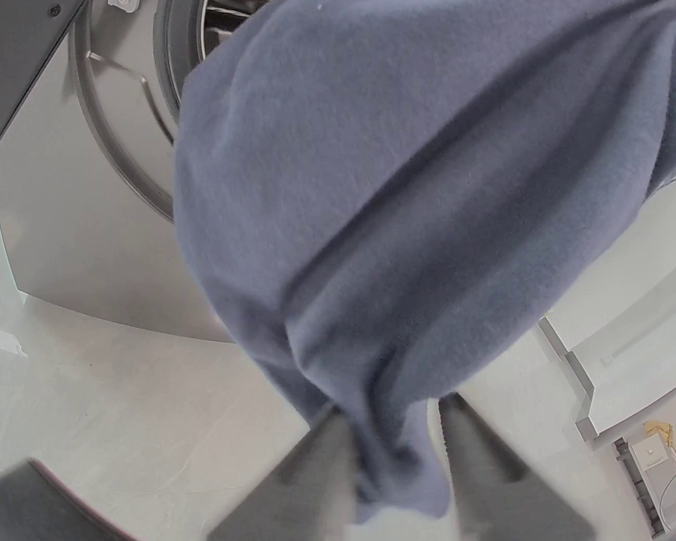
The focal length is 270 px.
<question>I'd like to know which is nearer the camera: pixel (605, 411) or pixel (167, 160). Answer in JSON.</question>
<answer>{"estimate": "pixel (167, 160)"}</answer>
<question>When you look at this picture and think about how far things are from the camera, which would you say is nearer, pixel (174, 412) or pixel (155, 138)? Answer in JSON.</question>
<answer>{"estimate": "pixel (155, 138)"}</answer>
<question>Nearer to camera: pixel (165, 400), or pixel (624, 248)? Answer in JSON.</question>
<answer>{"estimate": "pixel (165, 400)"}</answer>
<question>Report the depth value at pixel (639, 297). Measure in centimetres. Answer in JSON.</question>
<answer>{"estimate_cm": 126.8}</answer>
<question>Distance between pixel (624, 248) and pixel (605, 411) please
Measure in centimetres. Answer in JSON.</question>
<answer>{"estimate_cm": 130.5}</answer>
